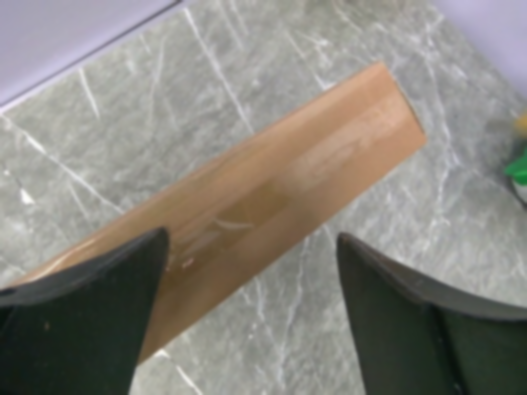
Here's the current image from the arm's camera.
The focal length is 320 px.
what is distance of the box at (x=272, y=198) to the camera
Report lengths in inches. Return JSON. {"value_in": 6.5}
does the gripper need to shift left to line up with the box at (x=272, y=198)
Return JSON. {"value": false}
